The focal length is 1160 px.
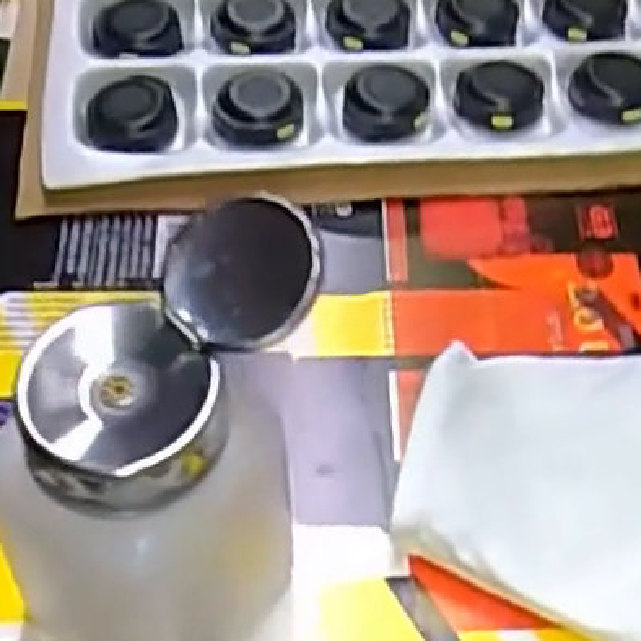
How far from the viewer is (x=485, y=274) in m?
0.372

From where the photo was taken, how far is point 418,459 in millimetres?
311

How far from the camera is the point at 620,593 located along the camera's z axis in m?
0.306

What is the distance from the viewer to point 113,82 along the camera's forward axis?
401mm

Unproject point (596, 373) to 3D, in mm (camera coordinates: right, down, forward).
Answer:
(80, 15, 335)

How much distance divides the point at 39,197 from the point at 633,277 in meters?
0.195

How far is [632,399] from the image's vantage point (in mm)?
332

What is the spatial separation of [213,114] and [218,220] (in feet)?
0.539

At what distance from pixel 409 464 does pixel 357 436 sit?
3.4 cm

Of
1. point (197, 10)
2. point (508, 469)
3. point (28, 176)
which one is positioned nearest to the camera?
point (508, 469)

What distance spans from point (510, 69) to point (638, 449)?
0.497 ft

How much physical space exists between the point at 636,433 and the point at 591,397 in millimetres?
16

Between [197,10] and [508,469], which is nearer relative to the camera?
[508,469]

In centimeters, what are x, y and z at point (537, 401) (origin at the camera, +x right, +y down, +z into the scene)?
(6.1, 2.2, 32.5)

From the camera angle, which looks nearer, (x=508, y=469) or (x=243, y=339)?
(x=243, y=339)

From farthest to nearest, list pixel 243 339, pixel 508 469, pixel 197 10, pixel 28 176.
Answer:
1. pixel 197 10
2. pixel 28 176
3. pixel 508 469
4. pixel 243 339

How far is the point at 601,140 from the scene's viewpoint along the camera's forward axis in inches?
15.38

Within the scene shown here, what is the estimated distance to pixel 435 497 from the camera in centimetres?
30.7

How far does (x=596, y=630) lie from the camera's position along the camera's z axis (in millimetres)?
302

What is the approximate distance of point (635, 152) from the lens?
1.270ft

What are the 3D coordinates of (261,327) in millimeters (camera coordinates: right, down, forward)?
(-12, 1, 230)
